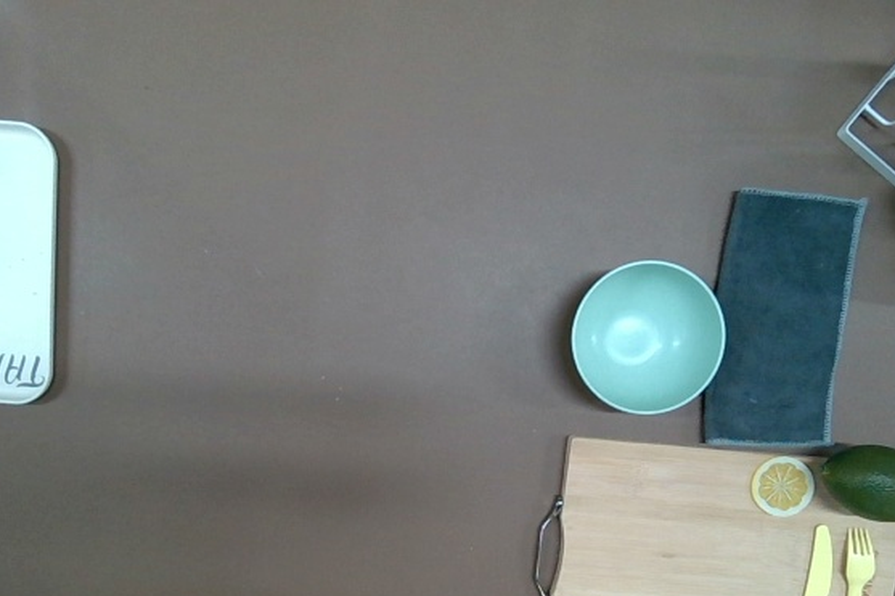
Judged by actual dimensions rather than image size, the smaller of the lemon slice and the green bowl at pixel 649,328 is the lemon slice.
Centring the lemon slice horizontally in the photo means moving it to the left.
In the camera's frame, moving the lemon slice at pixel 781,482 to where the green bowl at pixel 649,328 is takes 12.9 centimetres left, 14.4 centimetres up and 0.9 centimetres back.
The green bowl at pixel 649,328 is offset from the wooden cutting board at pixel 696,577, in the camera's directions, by 5.3 centimetres left, 23.7 centimetres up and 2.1 centimetres back.
